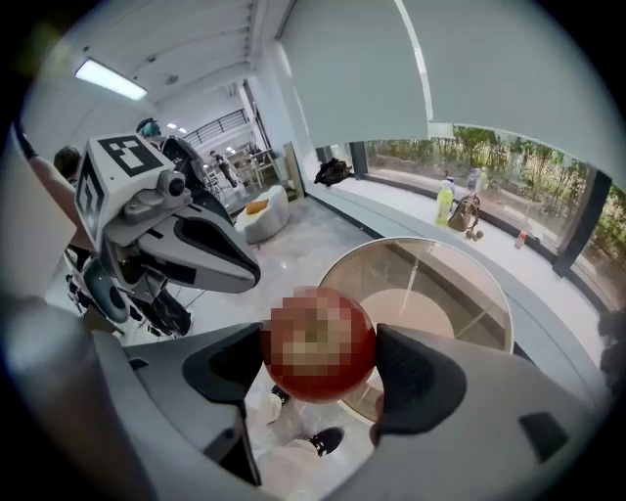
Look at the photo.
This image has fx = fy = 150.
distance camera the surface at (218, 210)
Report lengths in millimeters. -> 1057 millimeters
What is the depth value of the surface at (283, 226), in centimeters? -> 204.5 centimeters
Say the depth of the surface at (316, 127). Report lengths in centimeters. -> 160.9 centimeters
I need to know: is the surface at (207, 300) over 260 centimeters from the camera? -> no
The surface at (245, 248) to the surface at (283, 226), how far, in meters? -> 1.954 meters
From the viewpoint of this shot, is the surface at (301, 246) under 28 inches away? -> no
